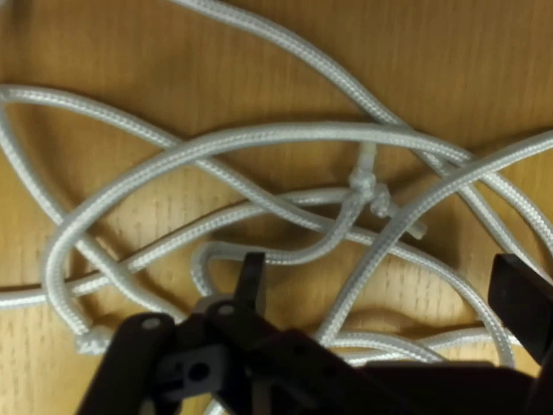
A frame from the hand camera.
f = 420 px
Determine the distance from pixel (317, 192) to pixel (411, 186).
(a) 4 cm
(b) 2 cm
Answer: (a) 4 cm
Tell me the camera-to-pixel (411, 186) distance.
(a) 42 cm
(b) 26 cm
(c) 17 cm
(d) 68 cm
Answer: (c) 17 cm
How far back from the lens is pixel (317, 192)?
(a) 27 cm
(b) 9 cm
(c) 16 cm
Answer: (c) 16 cm
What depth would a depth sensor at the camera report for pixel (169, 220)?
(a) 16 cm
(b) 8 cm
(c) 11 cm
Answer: (a) 16 cm
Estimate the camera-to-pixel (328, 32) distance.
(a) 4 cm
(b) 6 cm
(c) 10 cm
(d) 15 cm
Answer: (d) 15 cm
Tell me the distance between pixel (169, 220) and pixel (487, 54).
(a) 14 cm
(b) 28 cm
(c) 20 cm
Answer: (a) 14 cm
